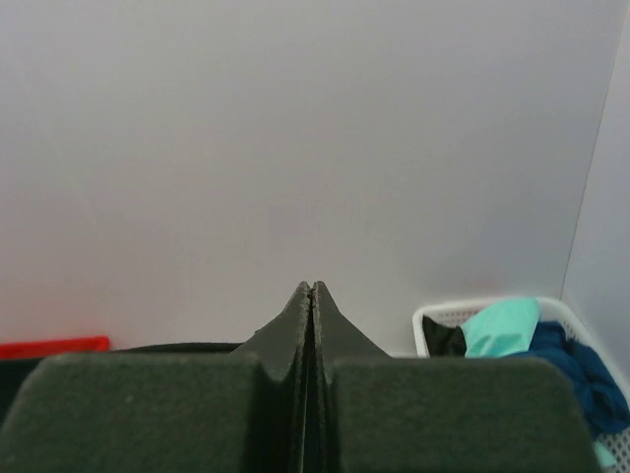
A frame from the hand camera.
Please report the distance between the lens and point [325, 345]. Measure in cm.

~8.5 centimetres

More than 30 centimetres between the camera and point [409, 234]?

yes

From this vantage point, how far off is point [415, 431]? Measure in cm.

~3.0 centimetres

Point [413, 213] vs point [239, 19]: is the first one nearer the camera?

no

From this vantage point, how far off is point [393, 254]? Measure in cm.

~66.5 centimetres

